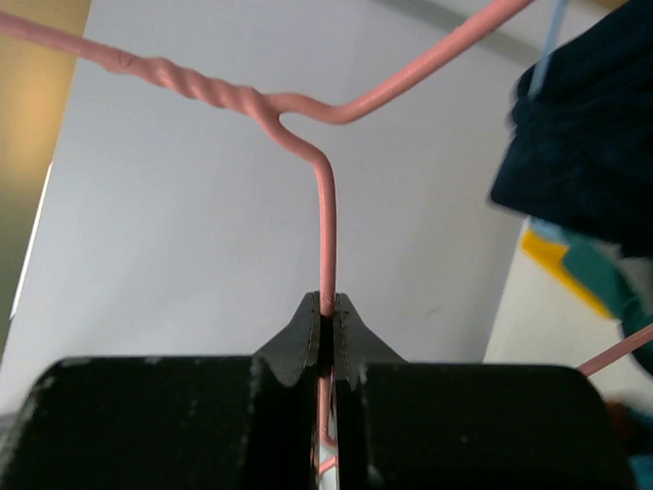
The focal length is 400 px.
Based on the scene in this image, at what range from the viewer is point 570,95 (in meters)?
0.226

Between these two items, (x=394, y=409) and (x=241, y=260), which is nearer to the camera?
(x=394, y=409)

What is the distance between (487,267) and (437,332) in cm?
18.1

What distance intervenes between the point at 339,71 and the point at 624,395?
715 millimetres

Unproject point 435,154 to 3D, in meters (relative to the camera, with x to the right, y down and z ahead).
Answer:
(0.212, -0.185, 0.840)

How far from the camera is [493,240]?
35.02 inches

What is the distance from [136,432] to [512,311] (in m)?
0.895

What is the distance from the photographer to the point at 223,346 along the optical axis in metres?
0.778

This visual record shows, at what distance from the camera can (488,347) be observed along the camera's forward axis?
2.890 feet

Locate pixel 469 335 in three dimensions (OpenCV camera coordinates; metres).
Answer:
(0.306, 0.207, 0.900)

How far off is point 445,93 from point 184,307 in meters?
0.675

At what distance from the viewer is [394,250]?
33.06 inches

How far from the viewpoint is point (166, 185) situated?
0.723 meters

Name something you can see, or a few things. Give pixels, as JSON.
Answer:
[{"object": "pink hanger", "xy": [327, 204]}]

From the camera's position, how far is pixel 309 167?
2.555 feet

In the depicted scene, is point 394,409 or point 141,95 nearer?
point 394,409

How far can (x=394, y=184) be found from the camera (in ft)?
2.709
